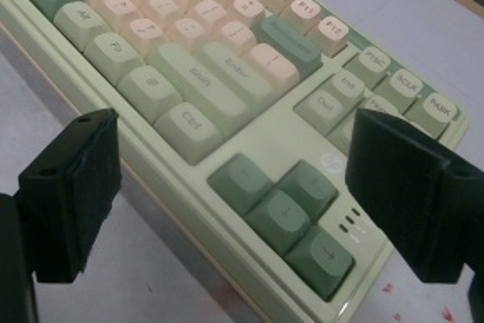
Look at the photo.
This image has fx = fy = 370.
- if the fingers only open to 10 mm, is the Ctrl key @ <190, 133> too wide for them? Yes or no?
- Yes.
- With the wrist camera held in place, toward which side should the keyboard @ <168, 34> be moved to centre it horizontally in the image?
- Right.
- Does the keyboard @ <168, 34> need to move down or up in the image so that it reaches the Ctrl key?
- Down.
